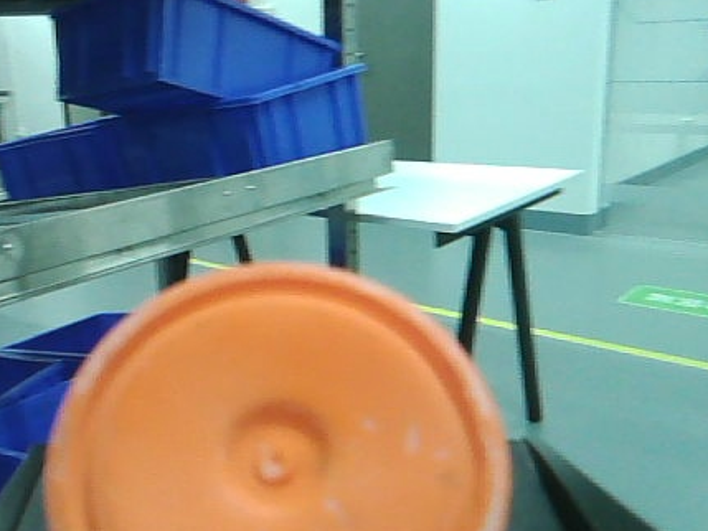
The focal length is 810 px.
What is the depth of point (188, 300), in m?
0.090
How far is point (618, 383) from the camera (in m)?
3.344
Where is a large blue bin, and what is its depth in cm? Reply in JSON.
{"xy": [160, 42], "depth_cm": 127.4}
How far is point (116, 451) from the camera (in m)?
0.084
